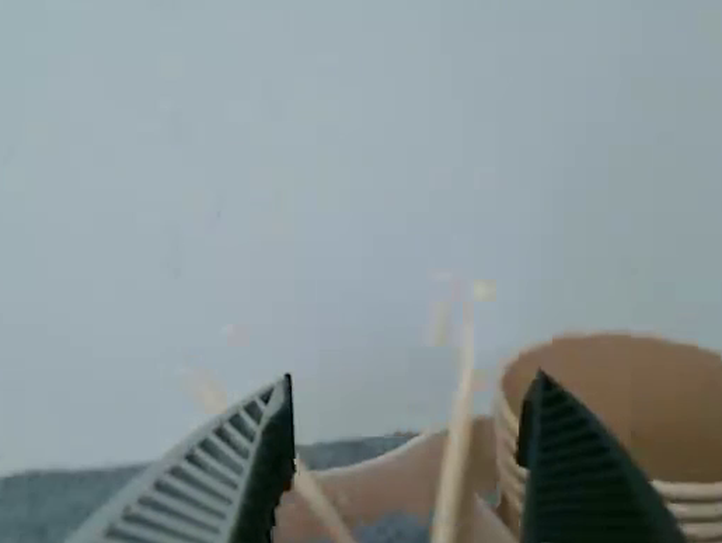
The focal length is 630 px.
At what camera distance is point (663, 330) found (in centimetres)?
47.3

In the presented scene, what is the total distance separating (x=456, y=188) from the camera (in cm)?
39.2

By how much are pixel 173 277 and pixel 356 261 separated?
11.1 cm

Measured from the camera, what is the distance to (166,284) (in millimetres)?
373

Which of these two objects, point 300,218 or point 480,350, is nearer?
point 300,218

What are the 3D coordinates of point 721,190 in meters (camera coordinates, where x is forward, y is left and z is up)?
(0.424, -0.240, 0.054)

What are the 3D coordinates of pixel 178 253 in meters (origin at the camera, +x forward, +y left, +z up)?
(0.367, 0.106, 0.011)

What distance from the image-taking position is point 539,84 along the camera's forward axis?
0.374 m

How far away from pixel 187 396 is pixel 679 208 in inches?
13.70

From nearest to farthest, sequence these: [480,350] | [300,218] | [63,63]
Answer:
1. [63,63]
2. [300,218]
3. [480,350]

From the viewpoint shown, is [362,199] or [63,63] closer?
[63,63]

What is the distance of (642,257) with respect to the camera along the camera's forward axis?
44.3 centimetres

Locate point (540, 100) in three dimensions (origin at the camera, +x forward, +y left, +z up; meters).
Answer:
(0.378, -0.106, 0.101)

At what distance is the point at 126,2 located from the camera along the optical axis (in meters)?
0.310

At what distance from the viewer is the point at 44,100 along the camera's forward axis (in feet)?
1.041

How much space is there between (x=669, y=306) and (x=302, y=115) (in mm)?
305

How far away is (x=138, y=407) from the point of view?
0.403m

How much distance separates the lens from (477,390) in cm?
45.7

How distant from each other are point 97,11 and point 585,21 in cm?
26.2

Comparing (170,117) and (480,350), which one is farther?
(480,350)

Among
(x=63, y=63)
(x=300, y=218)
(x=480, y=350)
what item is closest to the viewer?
(x=63, y=63)

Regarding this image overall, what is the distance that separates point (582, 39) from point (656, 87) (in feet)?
0.187

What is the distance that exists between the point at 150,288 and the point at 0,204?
88 millimetres
